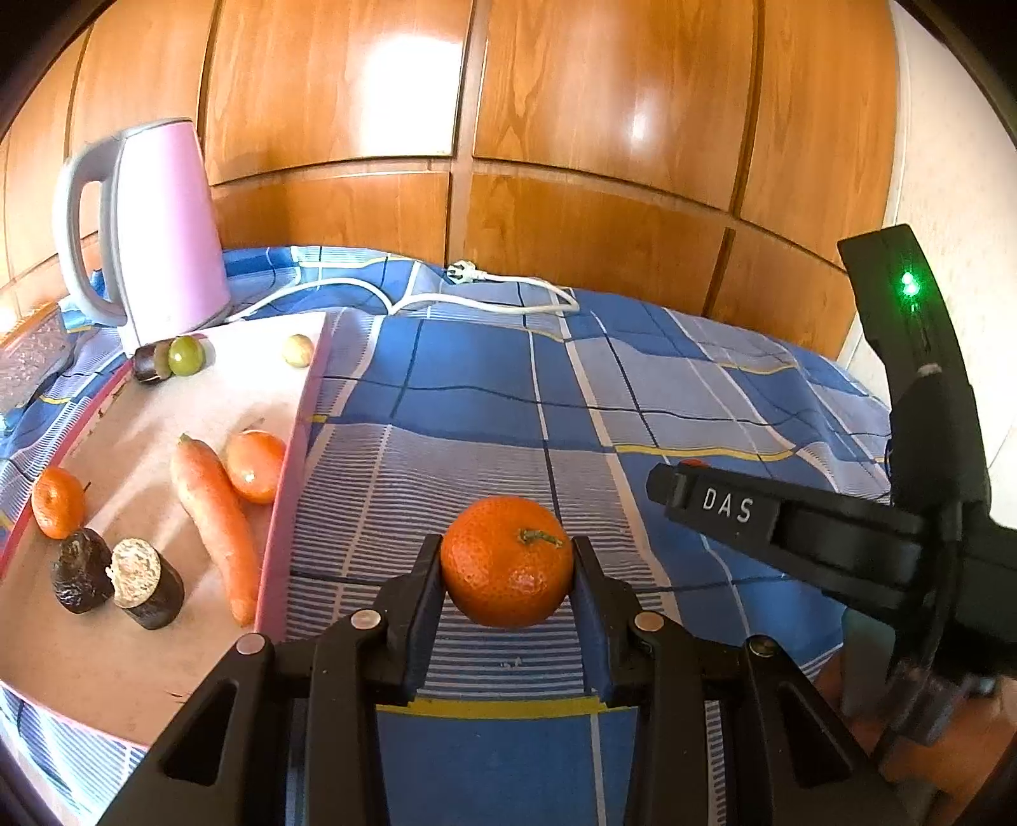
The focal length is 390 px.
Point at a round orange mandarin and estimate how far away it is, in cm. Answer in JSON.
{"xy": [506, 561], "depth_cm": 9.3}
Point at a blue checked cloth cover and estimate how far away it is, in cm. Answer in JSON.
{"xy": [482, 394], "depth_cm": 26.6}
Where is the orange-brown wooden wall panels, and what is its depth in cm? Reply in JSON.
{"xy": [572, 128], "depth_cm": 35.9}
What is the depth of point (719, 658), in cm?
6.5
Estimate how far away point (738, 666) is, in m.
0.062
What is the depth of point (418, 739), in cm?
9.8
